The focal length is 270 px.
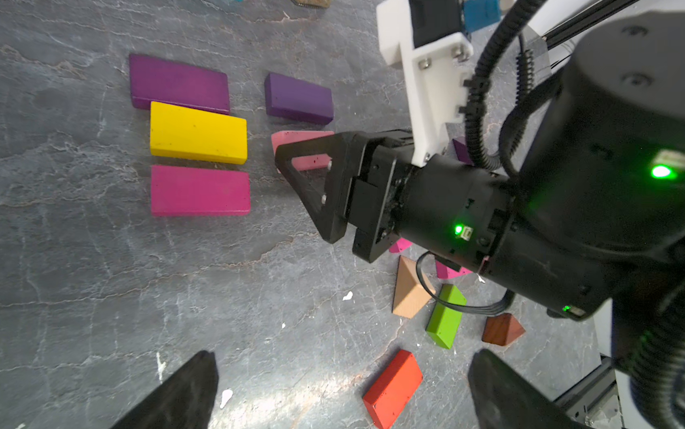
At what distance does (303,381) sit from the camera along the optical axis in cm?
21.9

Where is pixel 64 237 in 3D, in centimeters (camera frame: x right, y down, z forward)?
(-15.8, 1.2, 15.3)

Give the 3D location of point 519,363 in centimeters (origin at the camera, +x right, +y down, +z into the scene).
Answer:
(25.6, 20.2, 39.9)

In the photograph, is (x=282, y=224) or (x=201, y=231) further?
(x=282, y=224)

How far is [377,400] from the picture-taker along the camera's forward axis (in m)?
0.238

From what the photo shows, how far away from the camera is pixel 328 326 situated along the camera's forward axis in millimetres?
238

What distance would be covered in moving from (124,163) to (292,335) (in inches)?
6.41

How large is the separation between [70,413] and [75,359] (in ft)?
0.083

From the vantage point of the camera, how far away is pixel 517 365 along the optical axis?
15.54 inches

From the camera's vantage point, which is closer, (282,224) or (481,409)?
(481,409)

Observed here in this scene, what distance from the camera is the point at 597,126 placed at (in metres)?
0.074

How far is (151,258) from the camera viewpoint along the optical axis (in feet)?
0.572

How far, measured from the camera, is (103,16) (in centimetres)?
17.6

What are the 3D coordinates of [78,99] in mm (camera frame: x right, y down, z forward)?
(-162, -66, 164)

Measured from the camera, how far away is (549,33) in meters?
0.696

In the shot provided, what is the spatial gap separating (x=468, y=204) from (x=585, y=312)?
0.066m

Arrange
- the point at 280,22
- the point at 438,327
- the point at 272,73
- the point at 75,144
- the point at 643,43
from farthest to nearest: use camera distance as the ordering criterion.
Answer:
the point at 438,327
the point at 280,22
the point at 272,73
the point at 75,144
the point at 643,43

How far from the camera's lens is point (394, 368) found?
0.260m

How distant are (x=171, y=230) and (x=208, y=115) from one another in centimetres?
7.9

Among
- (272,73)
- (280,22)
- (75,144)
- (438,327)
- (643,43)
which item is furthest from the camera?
(438,327)

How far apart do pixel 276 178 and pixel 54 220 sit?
0.135 meters

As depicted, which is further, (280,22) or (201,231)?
(280,22)

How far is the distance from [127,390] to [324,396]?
13.7cm
